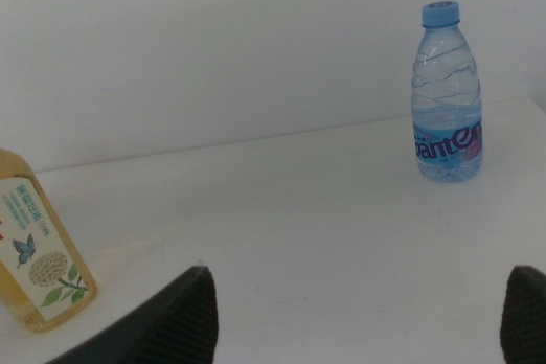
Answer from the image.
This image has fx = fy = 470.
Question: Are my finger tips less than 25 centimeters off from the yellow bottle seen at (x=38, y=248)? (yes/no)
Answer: no

